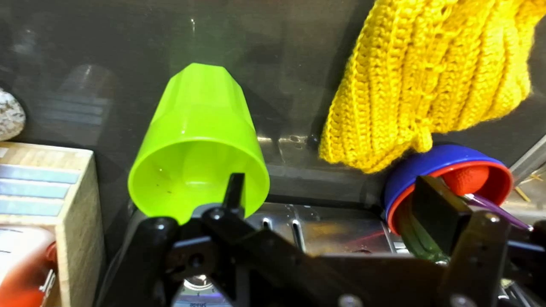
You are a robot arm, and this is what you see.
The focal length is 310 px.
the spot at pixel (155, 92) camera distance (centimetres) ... 27
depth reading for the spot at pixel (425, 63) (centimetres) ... 23
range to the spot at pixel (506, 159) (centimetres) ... 40
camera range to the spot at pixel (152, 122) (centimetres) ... 20
